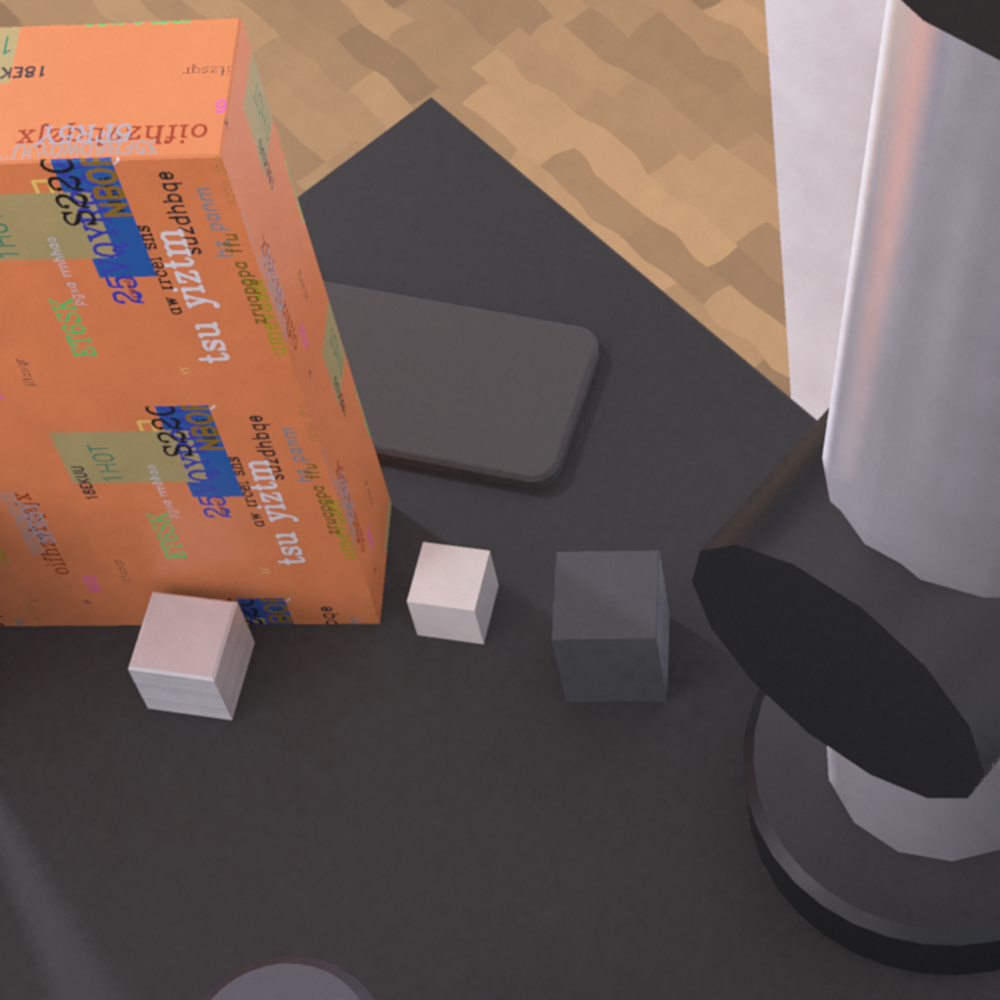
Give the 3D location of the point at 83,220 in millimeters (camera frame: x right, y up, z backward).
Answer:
(-128, 86, -837)

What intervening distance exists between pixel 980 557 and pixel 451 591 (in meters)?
0.313

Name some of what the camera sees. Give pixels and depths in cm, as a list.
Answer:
- block (453, 593): 102.1 cm

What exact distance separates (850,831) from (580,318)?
0.883 ft

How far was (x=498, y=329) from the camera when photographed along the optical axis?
3.622 feet

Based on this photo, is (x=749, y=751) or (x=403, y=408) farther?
(x=403, y=408)

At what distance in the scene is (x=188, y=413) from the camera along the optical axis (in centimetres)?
92.8

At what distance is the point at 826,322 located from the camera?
5.008ft

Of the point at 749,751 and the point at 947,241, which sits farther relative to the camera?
the point at 749,751

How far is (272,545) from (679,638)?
0.158m

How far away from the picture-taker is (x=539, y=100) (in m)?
2.297

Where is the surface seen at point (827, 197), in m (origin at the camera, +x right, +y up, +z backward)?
(0.171, 0.158, -1.424)

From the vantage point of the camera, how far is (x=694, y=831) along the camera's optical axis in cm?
98.7

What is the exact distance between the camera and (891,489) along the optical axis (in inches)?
28.96

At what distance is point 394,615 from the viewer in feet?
3.444

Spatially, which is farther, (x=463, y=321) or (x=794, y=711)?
(x=463, y=321)

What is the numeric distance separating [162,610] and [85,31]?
26.3 centimetres

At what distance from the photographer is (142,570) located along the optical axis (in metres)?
1.024
